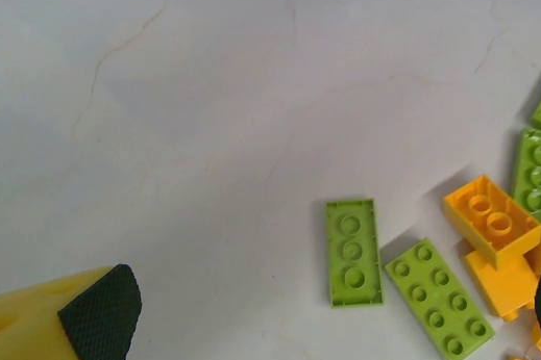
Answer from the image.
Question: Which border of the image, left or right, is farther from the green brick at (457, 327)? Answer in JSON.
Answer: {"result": "left"}

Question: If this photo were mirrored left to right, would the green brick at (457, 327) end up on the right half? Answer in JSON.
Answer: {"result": "no"}

